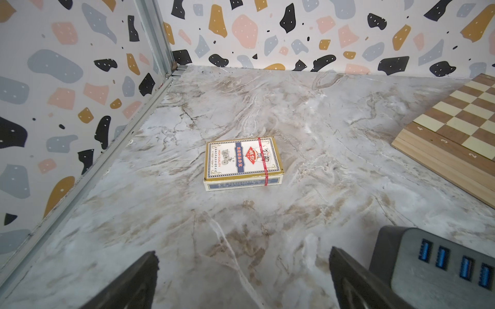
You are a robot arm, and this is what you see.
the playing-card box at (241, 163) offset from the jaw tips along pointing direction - 12 centimetres
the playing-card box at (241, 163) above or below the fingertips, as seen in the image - above
